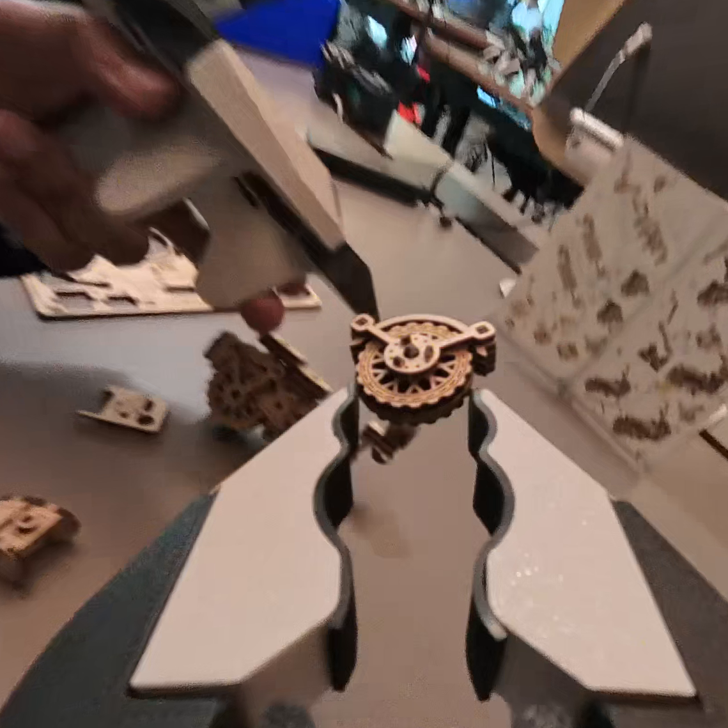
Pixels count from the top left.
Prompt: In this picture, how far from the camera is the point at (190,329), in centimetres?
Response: Approximately 31.1cm

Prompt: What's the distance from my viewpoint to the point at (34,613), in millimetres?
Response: Approximately 170mm

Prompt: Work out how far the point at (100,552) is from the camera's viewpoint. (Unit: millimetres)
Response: Approximately 192mm

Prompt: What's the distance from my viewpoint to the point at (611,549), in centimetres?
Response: Approximately 7.5cm

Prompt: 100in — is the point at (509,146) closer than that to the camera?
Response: Yes

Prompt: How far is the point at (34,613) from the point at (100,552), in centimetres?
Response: Approximately 2.7cm

